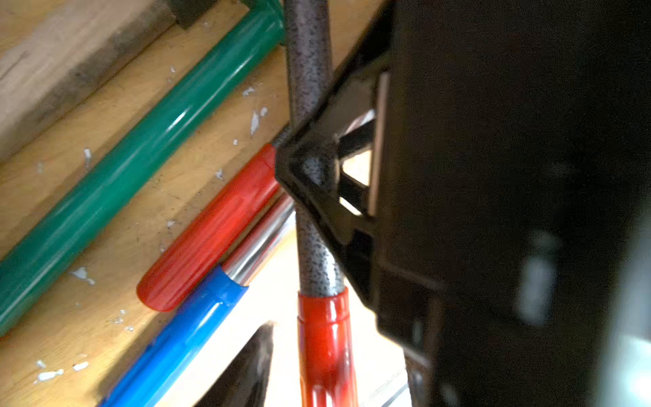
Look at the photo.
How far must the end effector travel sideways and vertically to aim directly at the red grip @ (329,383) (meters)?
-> Left 0.001 m, down 0.013 m.
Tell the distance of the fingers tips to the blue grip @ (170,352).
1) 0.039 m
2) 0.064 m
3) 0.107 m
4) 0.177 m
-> 3
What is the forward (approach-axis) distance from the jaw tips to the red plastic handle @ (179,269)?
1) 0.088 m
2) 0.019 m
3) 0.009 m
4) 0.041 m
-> 4
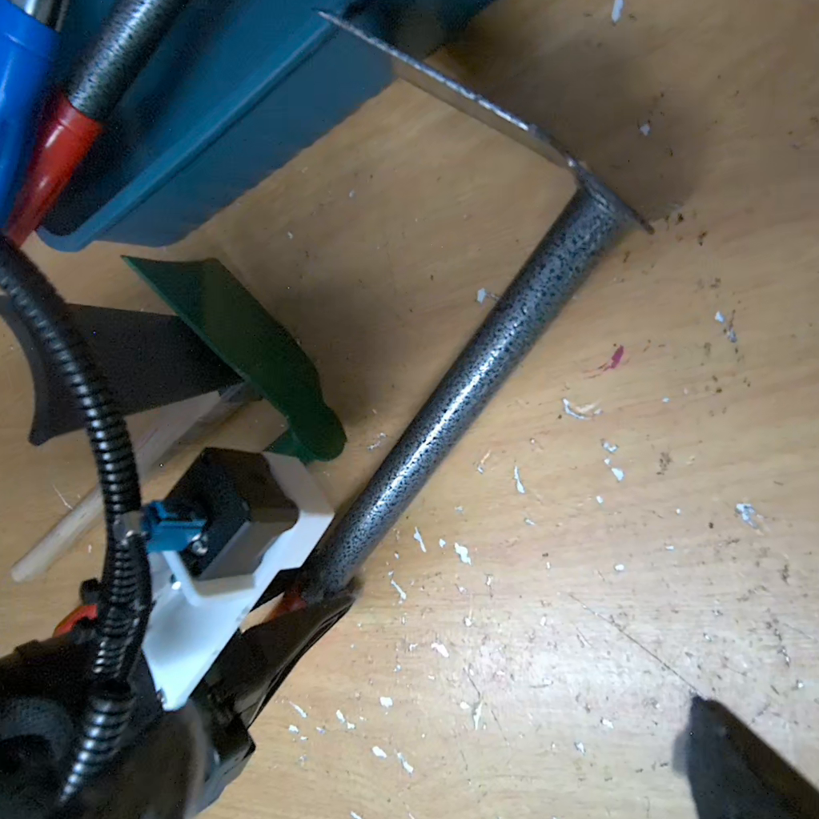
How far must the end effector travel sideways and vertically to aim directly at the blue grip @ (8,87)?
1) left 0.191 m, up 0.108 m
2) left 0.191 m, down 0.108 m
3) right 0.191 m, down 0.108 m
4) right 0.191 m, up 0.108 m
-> 1
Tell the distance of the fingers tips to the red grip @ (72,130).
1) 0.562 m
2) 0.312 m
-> 2
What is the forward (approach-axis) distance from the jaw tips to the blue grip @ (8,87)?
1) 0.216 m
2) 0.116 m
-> 1
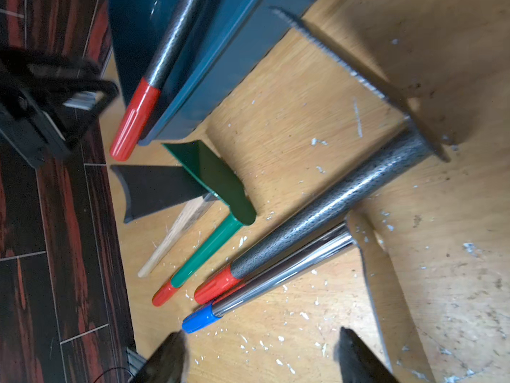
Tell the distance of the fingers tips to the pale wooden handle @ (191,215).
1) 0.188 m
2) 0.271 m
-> 2
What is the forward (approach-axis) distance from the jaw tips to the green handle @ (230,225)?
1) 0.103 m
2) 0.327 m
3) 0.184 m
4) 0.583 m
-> 3
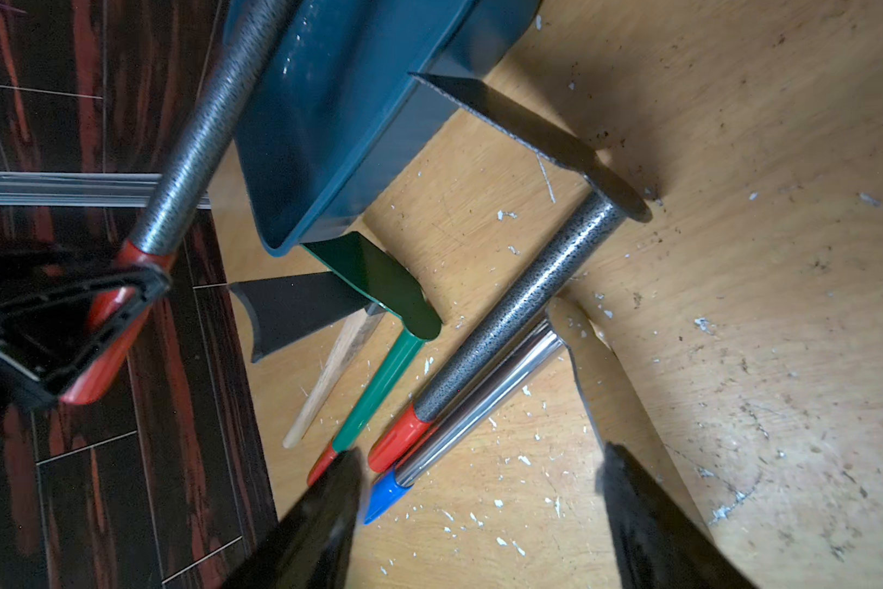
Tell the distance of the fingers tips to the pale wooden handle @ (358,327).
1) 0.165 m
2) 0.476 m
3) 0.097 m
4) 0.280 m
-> 4
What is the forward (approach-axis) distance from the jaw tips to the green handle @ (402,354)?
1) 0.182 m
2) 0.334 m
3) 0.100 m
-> 1
